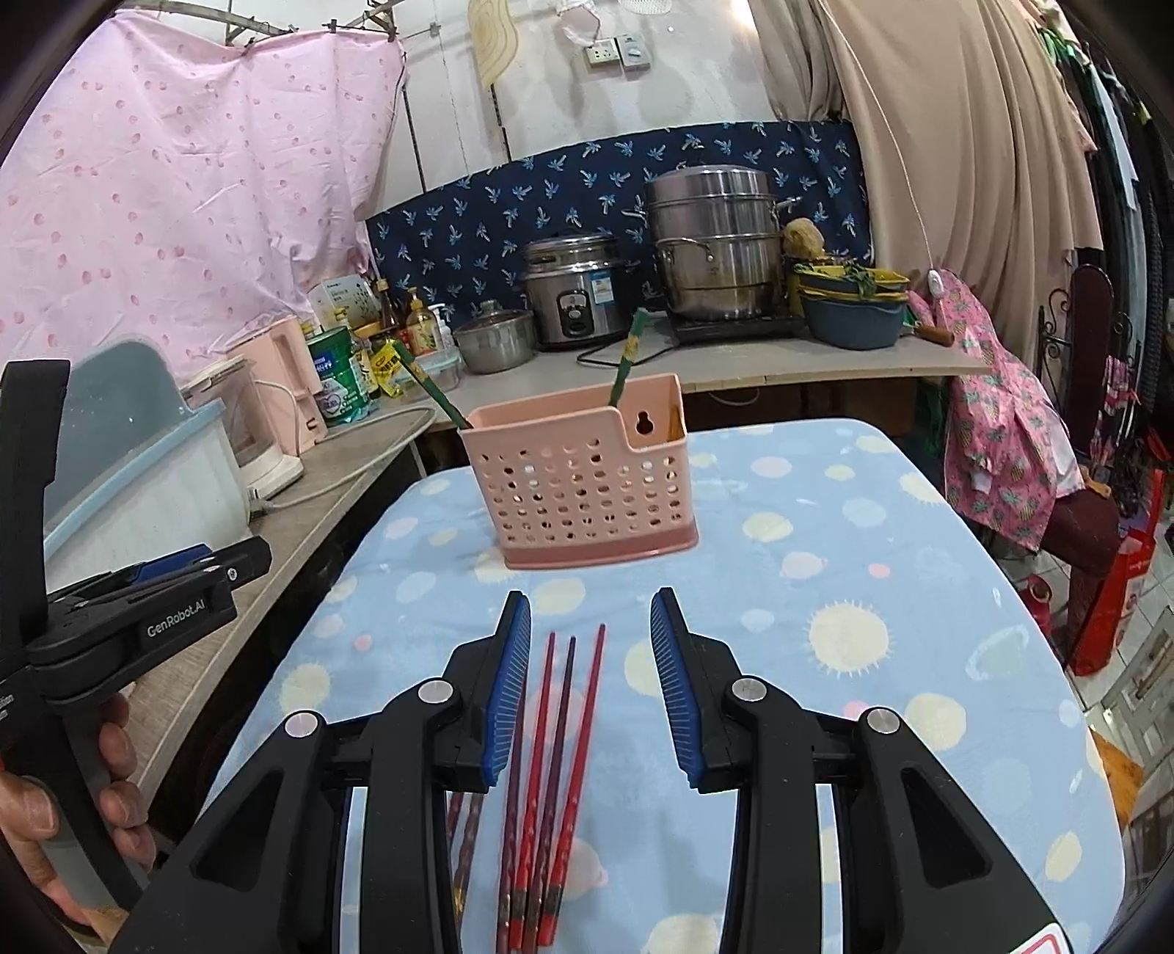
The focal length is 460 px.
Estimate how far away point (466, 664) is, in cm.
8.8
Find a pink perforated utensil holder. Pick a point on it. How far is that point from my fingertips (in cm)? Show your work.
Where the fingertips would meet: pixel (593, 618), depth ~ 12.9 cm
Pink perforated utensil holder: pixel (588, 492), depth ~ 38.1 cm
Forward = object depth - fingertip depth = 38.1 - 12.9 = 25.2 cm
Right of the fingertips ~ -0.3 cm
Down from the fingertips ~ -3.7 cm
Total distance = sqrt(forward**2 + right**2 + down**2) = sqrt(25.2**2 + (-0.3)**2 + (-3.7)**2) = 25.5 cm
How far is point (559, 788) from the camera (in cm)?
23.5
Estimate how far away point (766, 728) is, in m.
0.064
